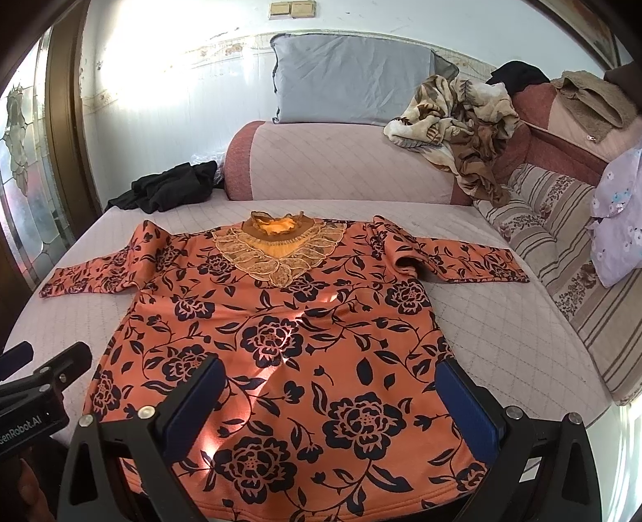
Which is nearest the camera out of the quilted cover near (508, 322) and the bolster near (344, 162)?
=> the quilted cover
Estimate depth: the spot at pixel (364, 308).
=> around 341 mm
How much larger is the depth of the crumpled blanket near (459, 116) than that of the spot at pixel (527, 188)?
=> around 107 mm
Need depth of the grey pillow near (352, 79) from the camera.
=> around 681 mm
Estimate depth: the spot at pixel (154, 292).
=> around 345 mm
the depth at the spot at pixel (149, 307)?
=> around 314 mm
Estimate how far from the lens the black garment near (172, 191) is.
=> around 610 mm
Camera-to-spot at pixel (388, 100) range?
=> around 708 mm
